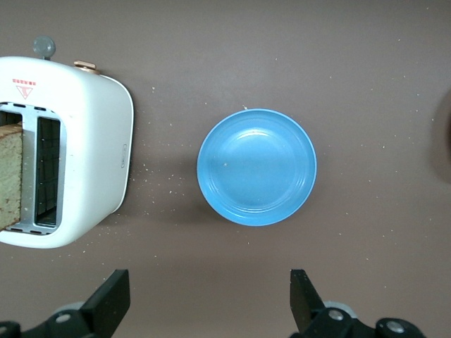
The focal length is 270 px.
(1) Is a small leftward camera yaw a good way to centre the toaster seen at (74, 110)?
Solution: Yes
(2) Which way should the gripper drift, left or right, to bump into the bread slice seen at (10, 132)?
Solution: Left
